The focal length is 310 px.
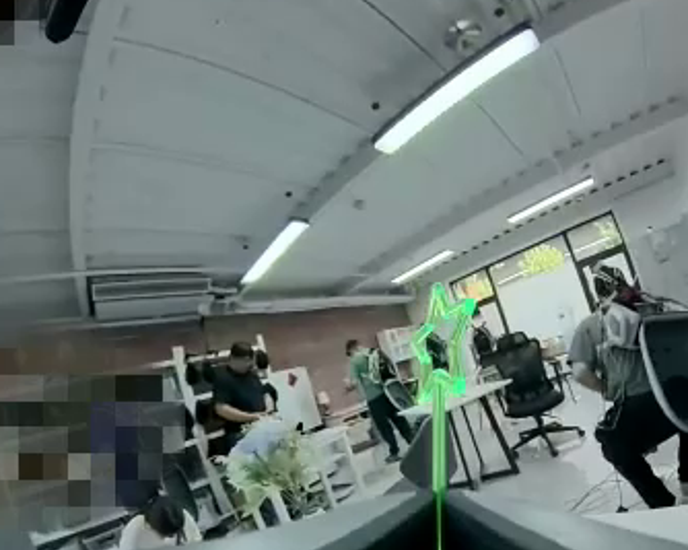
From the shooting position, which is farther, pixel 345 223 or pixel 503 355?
pixel 345 223

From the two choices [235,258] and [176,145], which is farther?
[235,258]

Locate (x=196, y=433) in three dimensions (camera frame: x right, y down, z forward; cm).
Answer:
(-192.3, 185.2, 356.9)

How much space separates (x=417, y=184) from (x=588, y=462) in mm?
3614

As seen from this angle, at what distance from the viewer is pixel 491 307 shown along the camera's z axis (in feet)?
16.82

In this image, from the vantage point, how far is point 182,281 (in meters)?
4.15

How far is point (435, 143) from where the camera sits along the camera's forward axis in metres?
3.21

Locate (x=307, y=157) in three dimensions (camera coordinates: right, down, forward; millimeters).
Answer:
(-368, -1124, 3072)

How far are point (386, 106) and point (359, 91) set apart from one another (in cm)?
30.9

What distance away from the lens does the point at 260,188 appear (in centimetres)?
333.1

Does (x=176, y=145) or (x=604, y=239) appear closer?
(x=176, y=145)

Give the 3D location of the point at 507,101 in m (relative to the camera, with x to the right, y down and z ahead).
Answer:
(1.503, -1.808, 2.713)

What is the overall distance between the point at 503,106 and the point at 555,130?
39.43 inches

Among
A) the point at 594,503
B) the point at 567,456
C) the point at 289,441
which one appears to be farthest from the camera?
the point at 567,456

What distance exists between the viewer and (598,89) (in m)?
2.47

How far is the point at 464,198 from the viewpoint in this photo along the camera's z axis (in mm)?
4476

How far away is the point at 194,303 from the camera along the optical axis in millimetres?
4788

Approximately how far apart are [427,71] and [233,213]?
241.9 centimetres

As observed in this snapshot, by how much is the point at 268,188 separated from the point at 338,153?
810mm

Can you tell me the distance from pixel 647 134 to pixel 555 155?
4.386 ft

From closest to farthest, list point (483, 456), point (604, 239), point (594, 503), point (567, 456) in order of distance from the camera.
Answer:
point (594, 503)
point (567, 456)
point (483, 456)
point (604, 239)

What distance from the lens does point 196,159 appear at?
2.72 m

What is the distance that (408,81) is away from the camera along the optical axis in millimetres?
2406
